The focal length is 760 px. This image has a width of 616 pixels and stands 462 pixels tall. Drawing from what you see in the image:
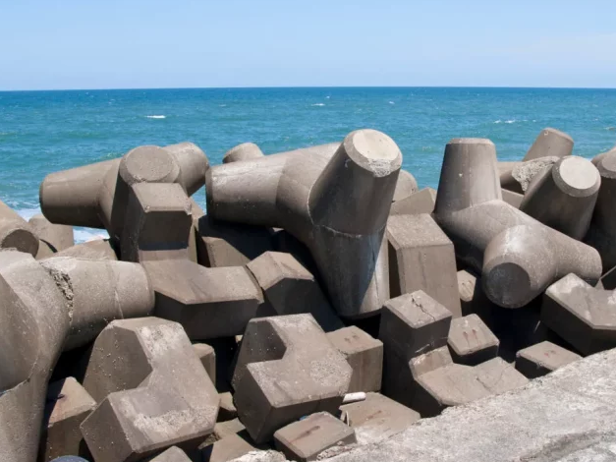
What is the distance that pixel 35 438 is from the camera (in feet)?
9.16

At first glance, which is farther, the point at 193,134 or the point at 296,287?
the point at 193,134

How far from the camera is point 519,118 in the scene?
145 ft

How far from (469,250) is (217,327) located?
1681mm

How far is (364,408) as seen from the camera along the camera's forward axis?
335cm

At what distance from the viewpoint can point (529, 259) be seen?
13.3 feet

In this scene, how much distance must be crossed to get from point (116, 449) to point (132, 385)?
1.47 ft

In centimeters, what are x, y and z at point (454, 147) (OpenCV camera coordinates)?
(92, -52, 475)

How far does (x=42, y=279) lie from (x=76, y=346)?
351 millimetres

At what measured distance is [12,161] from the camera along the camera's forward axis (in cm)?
2218

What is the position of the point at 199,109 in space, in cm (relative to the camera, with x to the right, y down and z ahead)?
(-724, -818, 5212)

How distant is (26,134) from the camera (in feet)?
101

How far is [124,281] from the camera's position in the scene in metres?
3.44

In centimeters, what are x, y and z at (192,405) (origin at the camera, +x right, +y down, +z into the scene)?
(-42, 64, 283)

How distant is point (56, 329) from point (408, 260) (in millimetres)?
1796

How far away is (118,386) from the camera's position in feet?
10.2

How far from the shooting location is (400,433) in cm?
262

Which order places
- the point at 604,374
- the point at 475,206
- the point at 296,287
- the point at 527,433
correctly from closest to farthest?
the point at 527,433
the point at 604,374
the point at 296,287
the point at 475,206

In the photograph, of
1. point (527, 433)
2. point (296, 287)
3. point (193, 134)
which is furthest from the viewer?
point (193, 134)

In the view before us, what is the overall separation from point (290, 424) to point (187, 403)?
39cm

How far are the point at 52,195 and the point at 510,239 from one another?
2.82 m

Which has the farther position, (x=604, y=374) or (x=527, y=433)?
(x=604, y=374)

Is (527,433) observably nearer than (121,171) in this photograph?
Yes
